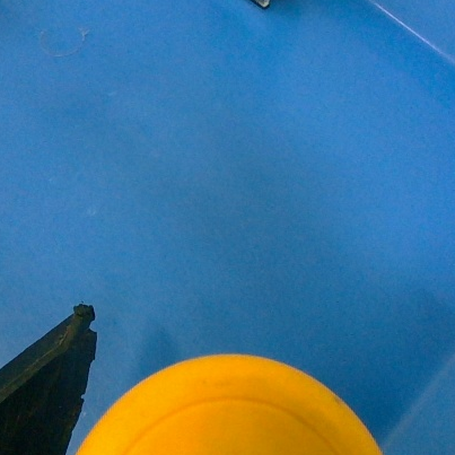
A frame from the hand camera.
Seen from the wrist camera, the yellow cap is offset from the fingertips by 1 centimetre left.
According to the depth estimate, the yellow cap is 6 centimetres from the camera.
